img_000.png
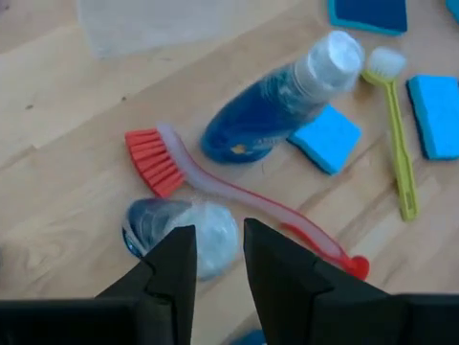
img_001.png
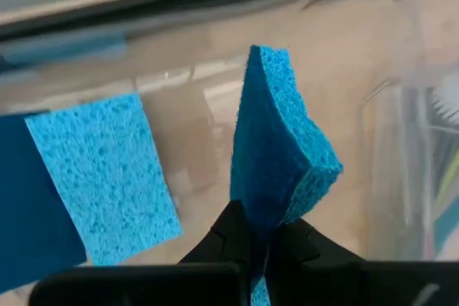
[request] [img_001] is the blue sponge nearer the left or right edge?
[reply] left
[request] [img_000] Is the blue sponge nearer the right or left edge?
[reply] right
